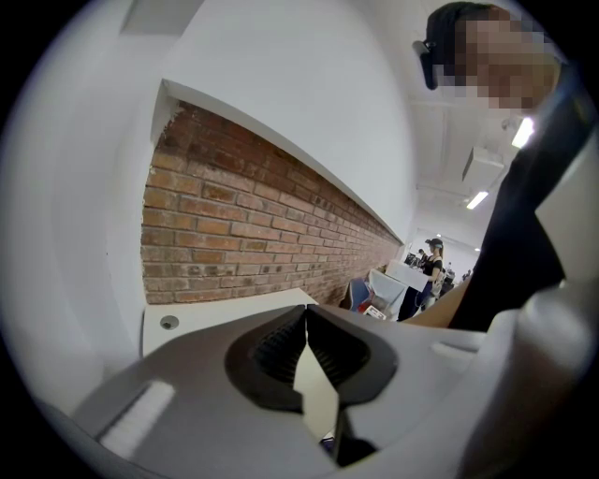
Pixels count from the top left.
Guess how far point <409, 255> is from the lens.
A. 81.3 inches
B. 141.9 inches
B
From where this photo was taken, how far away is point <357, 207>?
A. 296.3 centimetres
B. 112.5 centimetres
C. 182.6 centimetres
B
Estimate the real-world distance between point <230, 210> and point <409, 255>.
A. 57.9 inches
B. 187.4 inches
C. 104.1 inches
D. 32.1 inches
B
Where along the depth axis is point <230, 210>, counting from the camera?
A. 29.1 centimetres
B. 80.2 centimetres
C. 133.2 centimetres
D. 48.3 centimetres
D
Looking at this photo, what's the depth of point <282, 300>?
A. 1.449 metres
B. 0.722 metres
B
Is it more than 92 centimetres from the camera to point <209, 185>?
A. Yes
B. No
B
